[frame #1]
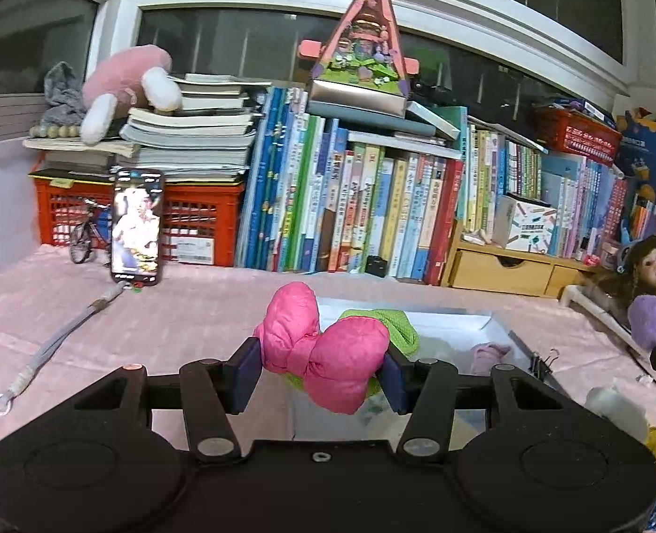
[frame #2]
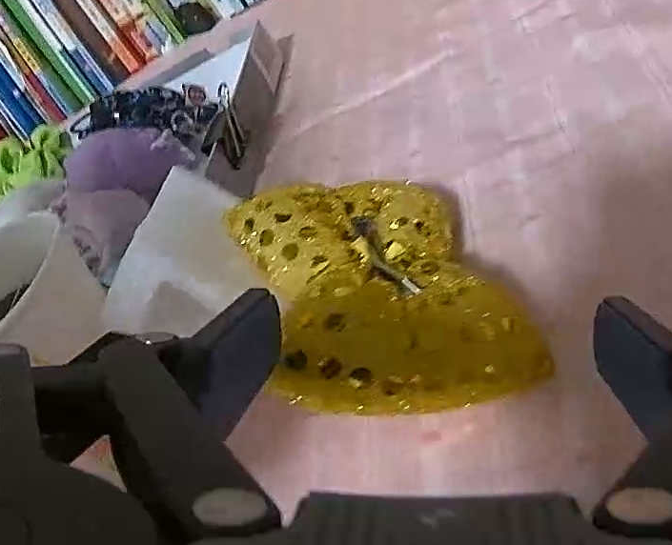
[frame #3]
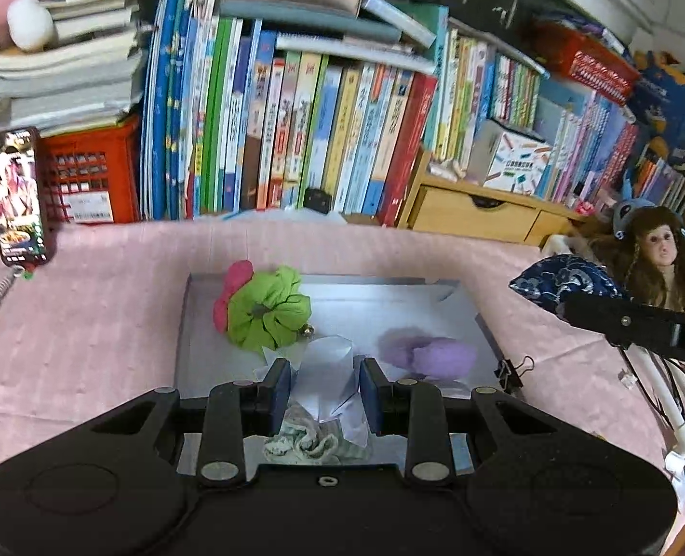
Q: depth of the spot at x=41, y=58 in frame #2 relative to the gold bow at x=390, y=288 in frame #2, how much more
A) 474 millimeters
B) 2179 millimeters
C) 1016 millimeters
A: A
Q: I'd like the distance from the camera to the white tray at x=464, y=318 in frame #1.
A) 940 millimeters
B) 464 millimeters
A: B
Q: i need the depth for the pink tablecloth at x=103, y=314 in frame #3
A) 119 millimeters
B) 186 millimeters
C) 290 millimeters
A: C
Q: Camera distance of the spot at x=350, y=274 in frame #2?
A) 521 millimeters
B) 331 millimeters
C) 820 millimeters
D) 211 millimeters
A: D
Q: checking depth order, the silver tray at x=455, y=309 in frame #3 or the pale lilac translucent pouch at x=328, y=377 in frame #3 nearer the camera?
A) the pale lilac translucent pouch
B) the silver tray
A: A
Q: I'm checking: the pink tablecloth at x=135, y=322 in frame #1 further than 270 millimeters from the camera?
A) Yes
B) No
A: A
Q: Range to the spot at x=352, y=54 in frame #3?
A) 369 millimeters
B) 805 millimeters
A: A
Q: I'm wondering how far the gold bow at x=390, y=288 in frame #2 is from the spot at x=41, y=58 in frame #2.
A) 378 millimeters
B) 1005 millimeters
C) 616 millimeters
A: C
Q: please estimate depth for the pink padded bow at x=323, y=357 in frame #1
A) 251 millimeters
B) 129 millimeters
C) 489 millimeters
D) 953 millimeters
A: B
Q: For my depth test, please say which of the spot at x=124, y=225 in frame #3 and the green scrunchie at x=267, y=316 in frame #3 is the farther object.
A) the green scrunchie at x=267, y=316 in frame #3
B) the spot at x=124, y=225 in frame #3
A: B
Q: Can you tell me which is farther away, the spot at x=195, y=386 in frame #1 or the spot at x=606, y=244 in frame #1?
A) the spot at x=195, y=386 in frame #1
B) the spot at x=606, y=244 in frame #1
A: B
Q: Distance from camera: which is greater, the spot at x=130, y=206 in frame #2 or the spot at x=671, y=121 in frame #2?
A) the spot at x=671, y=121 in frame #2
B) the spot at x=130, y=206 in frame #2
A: B
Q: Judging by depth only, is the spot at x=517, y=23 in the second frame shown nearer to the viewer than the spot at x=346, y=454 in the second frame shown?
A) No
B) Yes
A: A
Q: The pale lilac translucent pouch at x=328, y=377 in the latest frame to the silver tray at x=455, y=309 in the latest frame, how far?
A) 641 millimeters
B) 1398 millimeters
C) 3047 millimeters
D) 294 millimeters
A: D
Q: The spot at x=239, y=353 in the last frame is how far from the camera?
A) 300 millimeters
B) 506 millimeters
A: A
